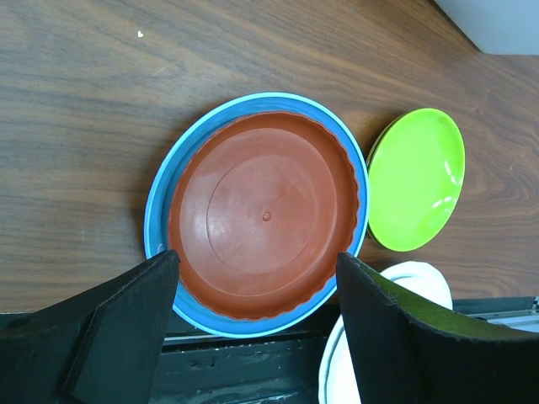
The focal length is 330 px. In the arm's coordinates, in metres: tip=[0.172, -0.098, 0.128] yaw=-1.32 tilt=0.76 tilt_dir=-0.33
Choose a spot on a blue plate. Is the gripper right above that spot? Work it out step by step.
Blue plate: at (199, 316)
Where the gripper would land: (190, 206)
Error right in the image ≈ -0.002 m
Error up in the image ≈ -0.081 m
Image right, in the arm's axes = (cos(yaw), sin(yaw)) = (cos(-1.32), sin(-1.32)) = (0.248, -0.969)
Image up, in the arm's axes = (-sin(yaw), cos(yaw)) = (0.969, 0.248)
Move = error right · image right + error up · image up = -0.002 · (0.248, -0.969) + (-0.081) · (0.969, 0.248) = (-0.079, -0.018) m
New position = tip + move = (0.172, -0.098) + (-0.079, -0.018) = (0.093, -0.116) m
Length of the move = √((-0.079)² + (-0.018)²) = 0.081 m
Lined up (within 0.02 m)? 0.081 ≥ 0.02, so no
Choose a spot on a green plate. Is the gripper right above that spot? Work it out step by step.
Green plate: at (416, 164)
Where the gripper would land: (190, 206)
Error right in the image ≈ 0.245 m
Error up in the image ≈ 0.022 m
Image right, in the arm's axes = (cos(yaw), sin(yaw)) = (cos(-1.32), sin(-1.32)) = (0.248, -0.969)
Image up, in the arm's axes = (-sin(yaw), cos(yaw)) = (0.969, 0.248)
Move = error right · image right + error up · image up = 0.245 · (0.248, -0.969) + 0.022 · (0.969, 0.248) = (0.082, -0.232) m
New position = tip + move = (0.172, -0.098) + (0.082, -0.232) = (0.254, -0.330) m
Length of the move = √(0.082² + (-0.232)²) = 0.246 m
Lined up (within 0.02 m)? 0.246 ≥ 0.02, so no
